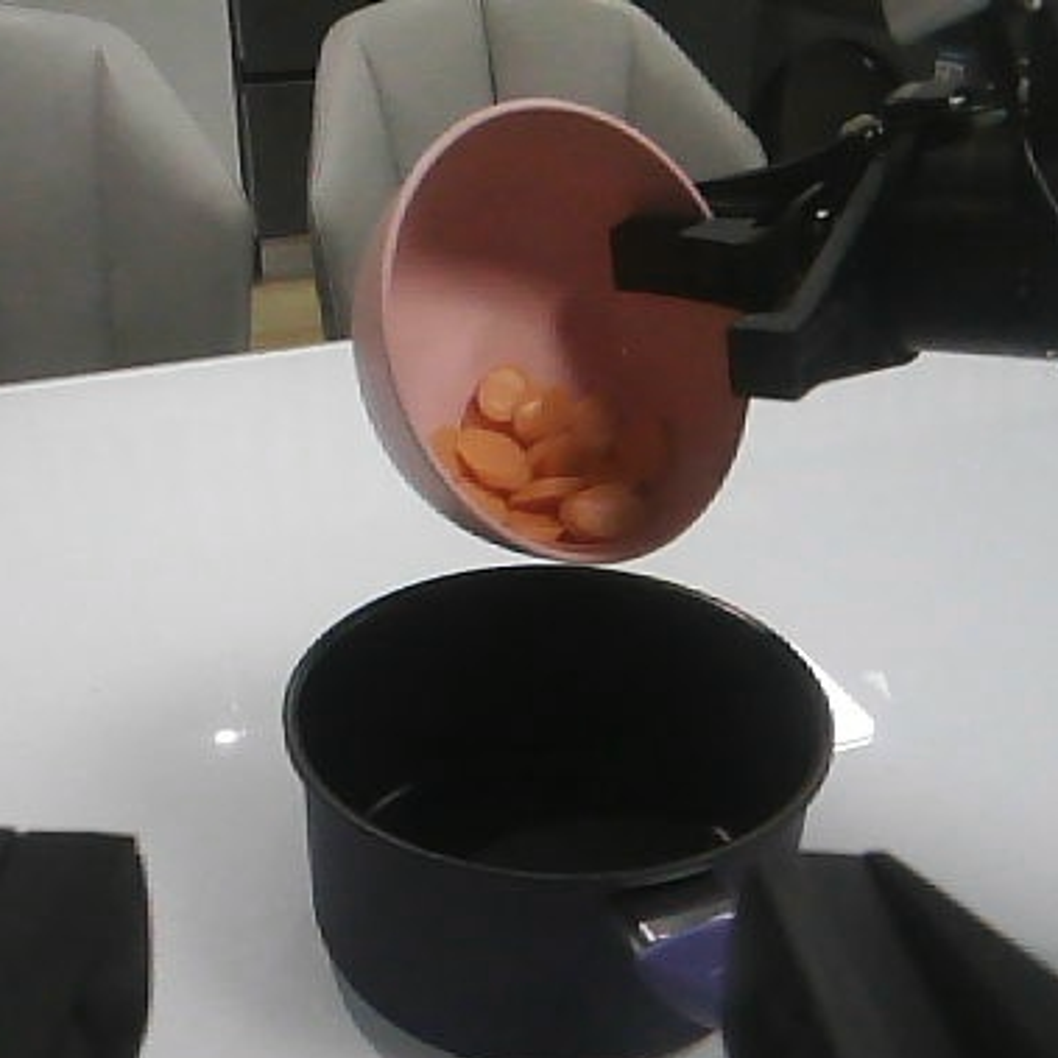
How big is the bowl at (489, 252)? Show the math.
True size ≈ 12.7 cm
Edges: (523, 102), (566, 560)
Size in pixels = √((566 − 523)² + (560 − 102)²) = 460 px
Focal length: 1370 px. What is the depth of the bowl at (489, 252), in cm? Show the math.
Depth = focal length × true size / size in pixels = 1370 × 12.7 / 460 = 37.8 cm
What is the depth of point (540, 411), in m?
0.411
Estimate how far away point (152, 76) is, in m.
1.231
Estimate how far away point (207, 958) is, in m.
0.446
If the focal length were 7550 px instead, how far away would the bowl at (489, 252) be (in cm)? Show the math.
Depth = focal length × true size / size in pixels = 7550 × 12.7 / 460 = 208.4 cm
